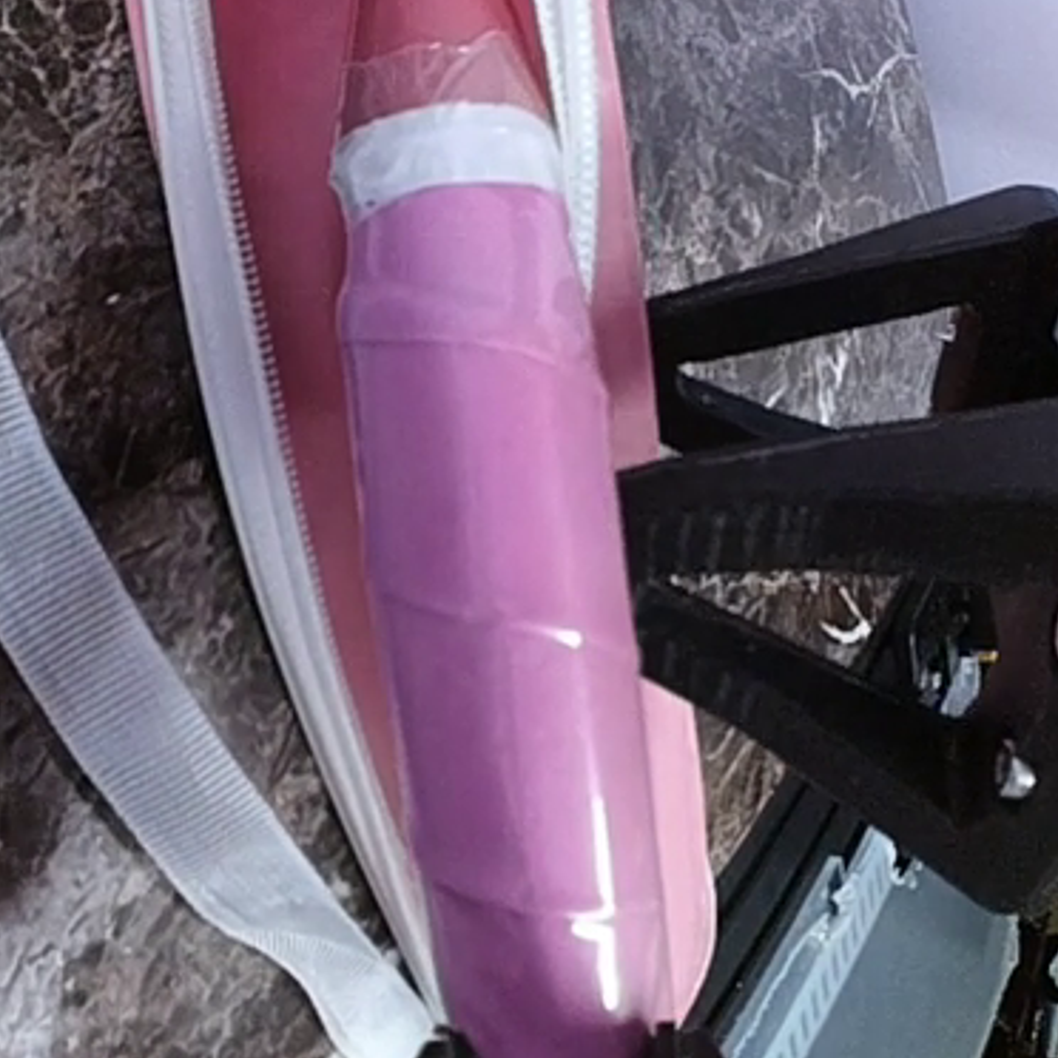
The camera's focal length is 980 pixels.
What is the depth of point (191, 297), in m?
0.133
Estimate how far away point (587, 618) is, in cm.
8.6
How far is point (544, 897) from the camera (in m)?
0.083
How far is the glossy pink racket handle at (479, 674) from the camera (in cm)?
8.8
